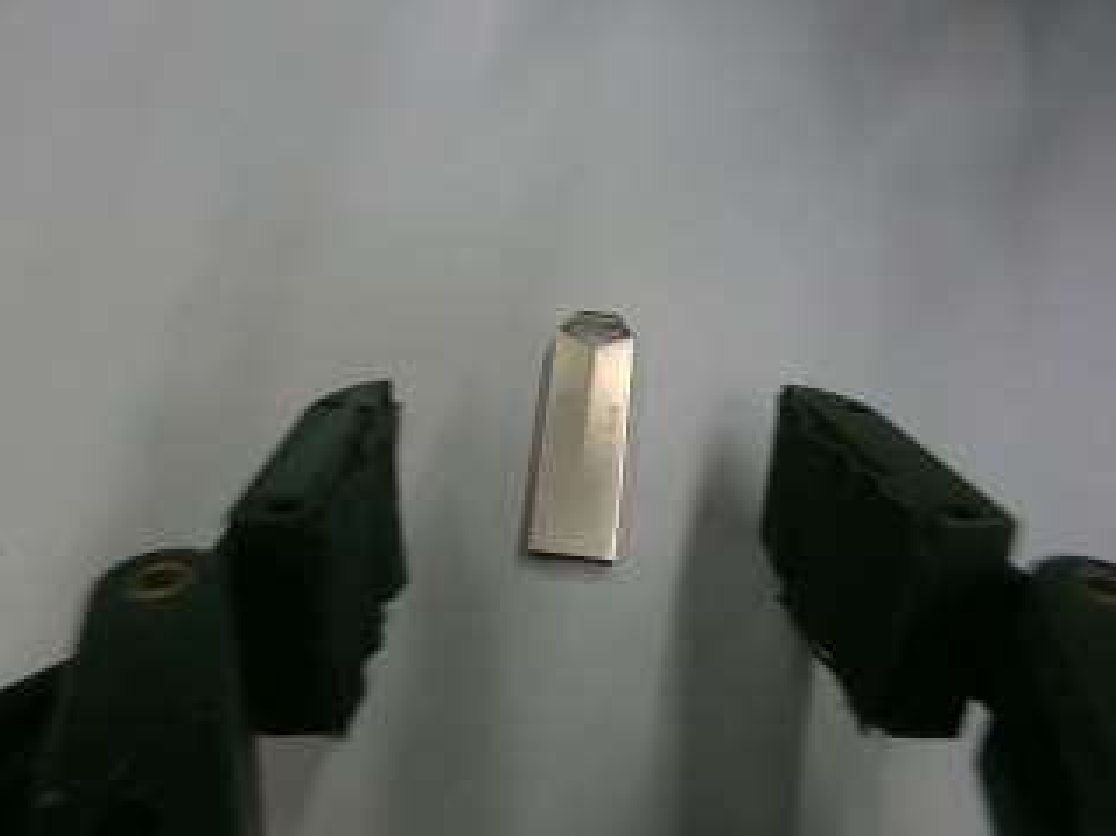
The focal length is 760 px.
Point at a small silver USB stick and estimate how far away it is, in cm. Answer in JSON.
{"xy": [578, 445], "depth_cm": 11.4}
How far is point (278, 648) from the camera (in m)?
0.070
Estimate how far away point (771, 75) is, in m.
0.142
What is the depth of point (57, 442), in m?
0.119
